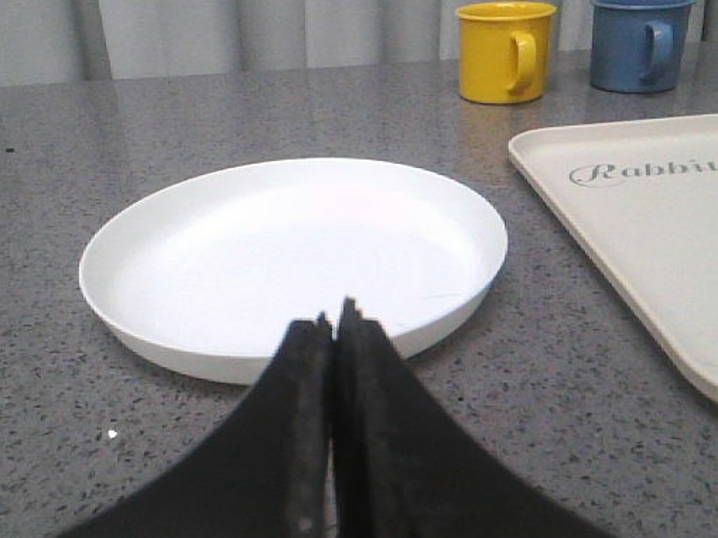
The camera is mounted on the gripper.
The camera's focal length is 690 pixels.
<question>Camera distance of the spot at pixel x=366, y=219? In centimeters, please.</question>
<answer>approx. 36.4 cm</answer>
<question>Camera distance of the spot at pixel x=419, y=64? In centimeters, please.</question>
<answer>approx. 68.8 cm</answer>
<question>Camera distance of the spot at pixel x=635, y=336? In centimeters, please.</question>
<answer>approx. 26.4 cm</answer>
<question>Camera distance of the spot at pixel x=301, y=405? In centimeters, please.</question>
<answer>approx. 9.0 cm</answer>
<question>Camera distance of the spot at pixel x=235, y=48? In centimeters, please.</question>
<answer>approx. 69.1 cm</answer>
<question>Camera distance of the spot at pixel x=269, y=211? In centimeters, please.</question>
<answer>approx. 37.5 cm</answer>
